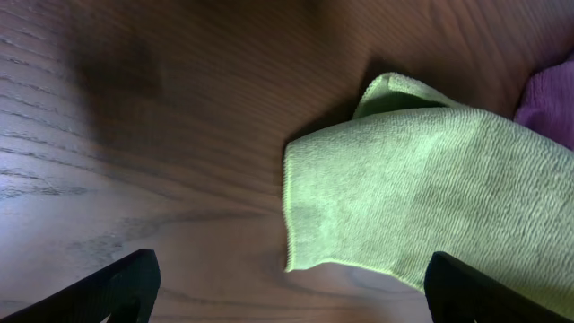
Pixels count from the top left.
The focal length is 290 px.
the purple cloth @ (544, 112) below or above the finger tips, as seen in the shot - Above.
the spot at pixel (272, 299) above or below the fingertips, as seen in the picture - Below.
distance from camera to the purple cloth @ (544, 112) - 34.0 centimetres.
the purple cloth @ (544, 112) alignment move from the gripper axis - 30.2 centimetres right, then 2.5 centimetres down.
